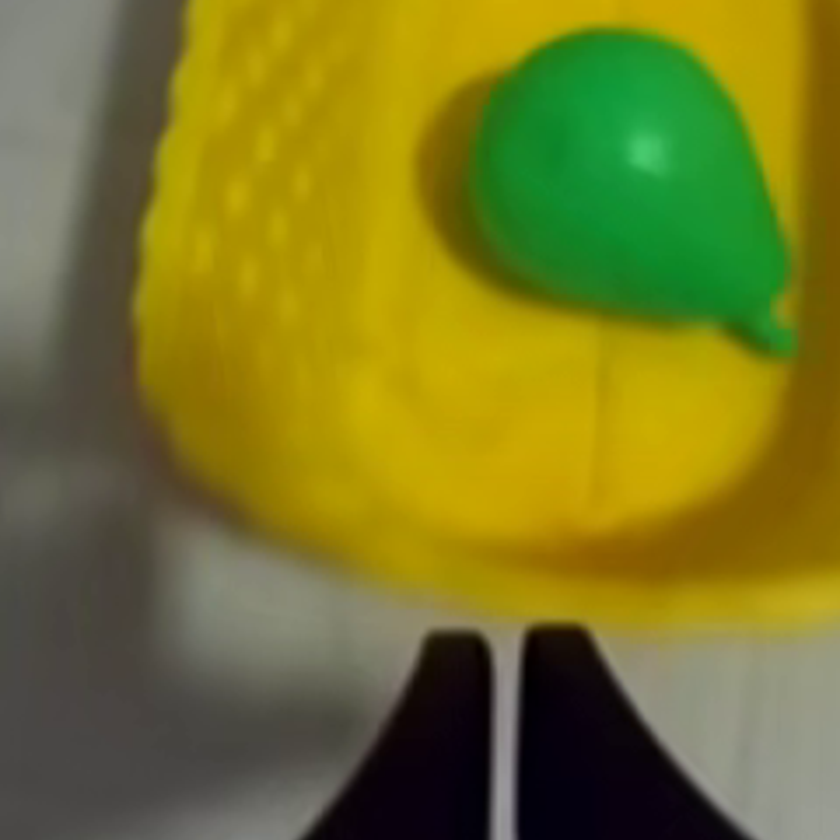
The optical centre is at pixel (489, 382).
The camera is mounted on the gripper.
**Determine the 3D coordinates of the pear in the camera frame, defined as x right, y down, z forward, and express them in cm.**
(3.0, -4.6, 31.5)

